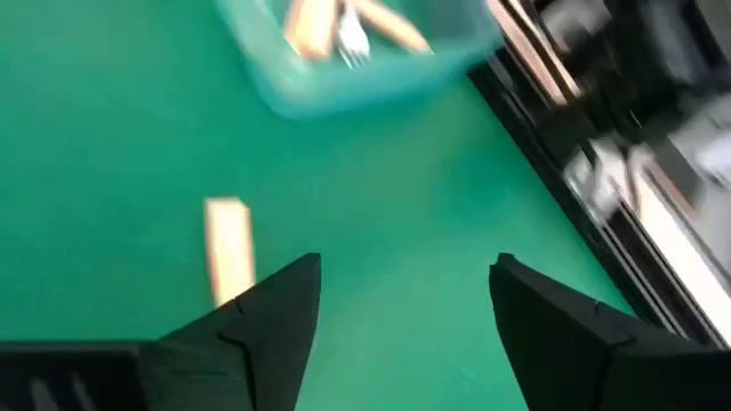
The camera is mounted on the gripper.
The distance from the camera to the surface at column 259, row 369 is 6.6 centimeters.
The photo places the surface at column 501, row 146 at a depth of 35.6 centimeters.
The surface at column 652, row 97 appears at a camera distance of 26.0 centimeters.
